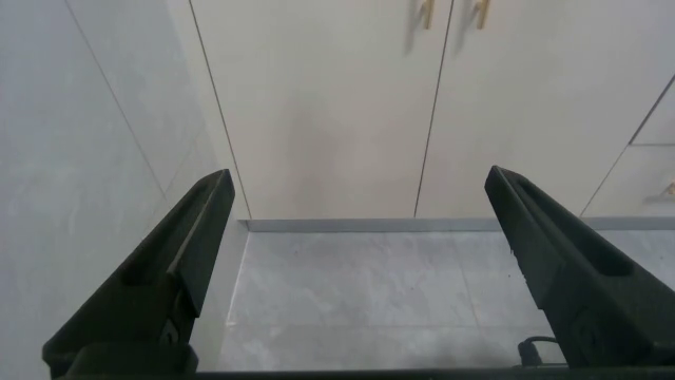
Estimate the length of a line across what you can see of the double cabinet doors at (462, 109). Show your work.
Actual size ≈ 76.1 cm
Opposite edges: (222, 109), (648, 109)
Size in the image = 648 - 222 = 426 px
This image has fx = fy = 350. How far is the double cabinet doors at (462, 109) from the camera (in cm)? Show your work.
Distance = focal length × actual size / size in the image = 350 × 76.1 / 426 = 62.5 cm
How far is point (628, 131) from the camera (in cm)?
64.4
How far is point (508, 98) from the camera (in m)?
0.595
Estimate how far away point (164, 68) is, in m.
0.479
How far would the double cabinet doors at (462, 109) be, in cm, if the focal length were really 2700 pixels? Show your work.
Distance = focal length × actual size / size in the image = 2700 × 76.1 / 426 = 482.3 cm
